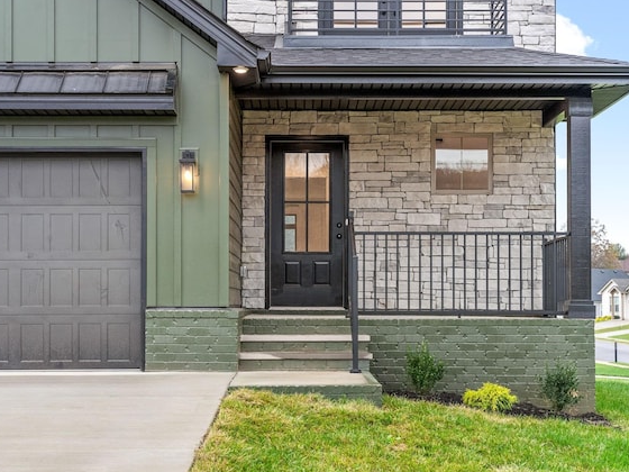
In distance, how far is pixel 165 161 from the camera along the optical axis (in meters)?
5.78

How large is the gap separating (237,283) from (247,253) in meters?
0.69

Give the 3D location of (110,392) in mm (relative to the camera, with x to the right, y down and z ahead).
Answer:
(-1553, 1193, 4817)

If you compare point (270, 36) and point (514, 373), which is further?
point (270, 36)

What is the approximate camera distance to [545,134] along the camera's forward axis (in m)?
7.40

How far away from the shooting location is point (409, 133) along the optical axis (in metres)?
7.43

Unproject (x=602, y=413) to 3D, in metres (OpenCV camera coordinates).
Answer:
(2.88, 1.77, 6.37)

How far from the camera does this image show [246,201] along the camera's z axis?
7.34 meters

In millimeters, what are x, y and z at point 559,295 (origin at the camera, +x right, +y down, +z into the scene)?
(2519, 605, 6546)

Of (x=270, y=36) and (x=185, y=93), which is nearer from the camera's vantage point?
(x=185, y=93)

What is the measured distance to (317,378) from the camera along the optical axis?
5.32m

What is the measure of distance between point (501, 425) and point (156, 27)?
451 centimetres

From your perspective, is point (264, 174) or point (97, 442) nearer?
point (97, 442)

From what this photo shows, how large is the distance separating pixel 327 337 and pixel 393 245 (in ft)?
5.92

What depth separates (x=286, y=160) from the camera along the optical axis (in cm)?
753

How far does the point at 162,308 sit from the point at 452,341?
286cm

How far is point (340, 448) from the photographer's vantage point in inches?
153

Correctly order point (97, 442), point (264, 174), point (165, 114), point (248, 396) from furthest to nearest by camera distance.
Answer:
1. point (264, 174)
2. point (165, 114)
3. point (248, 396)
4. point (97, 442)

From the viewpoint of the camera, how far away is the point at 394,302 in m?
7.37

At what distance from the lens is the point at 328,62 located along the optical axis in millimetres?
6298

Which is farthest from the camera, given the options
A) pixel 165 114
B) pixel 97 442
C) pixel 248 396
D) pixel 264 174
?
pixel 264 174

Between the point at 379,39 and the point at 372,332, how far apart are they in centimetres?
346

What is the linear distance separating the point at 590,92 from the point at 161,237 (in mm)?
4445
